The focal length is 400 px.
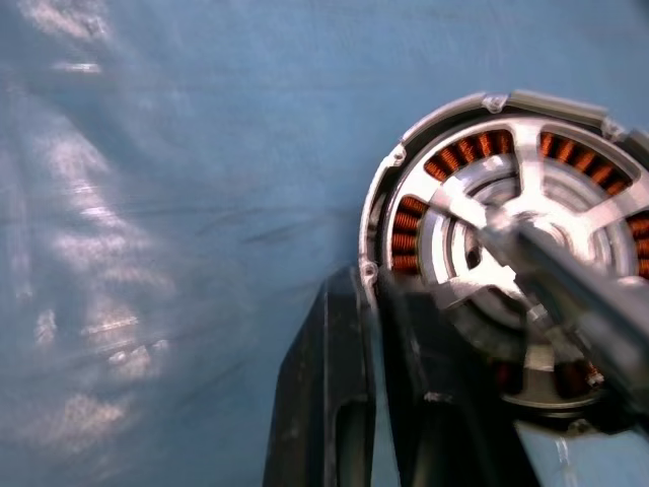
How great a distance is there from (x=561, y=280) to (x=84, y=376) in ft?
0.34

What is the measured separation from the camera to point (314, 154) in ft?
0.46

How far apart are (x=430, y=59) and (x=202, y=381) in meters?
0.17

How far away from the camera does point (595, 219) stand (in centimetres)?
10.6

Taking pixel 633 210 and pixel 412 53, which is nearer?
pixel 633 210

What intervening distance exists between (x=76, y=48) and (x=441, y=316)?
13.0 centimetres

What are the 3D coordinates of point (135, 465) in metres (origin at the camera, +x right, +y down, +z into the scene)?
(-0.042, 0.050, 0.091)

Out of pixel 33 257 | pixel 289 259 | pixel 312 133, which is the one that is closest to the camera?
pixel 33 257

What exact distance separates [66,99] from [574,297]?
136mm

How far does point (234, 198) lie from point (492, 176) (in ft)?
0.25

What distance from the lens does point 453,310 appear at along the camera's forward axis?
105mm

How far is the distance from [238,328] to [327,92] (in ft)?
0.31

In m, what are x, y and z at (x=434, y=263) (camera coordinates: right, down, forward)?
(0.031, 0.005, 0.108)

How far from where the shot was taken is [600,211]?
10.7cm

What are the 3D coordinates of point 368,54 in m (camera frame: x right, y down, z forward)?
(0.022, -0.082, 0.171)

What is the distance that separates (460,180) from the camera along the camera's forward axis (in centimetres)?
11.2

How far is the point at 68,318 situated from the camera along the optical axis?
96 millimetres

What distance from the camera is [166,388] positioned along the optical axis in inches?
3.91

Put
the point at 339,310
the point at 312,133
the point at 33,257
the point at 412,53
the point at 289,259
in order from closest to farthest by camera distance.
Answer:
the point at 339,310
the point at 33,257
the point at 289,259
the point at 312,133
the point at 412,53

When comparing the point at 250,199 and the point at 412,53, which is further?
the point at 412,53

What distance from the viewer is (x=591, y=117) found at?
0.360 ft

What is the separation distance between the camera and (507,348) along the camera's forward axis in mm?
101

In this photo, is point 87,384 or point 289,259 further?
point 289,259
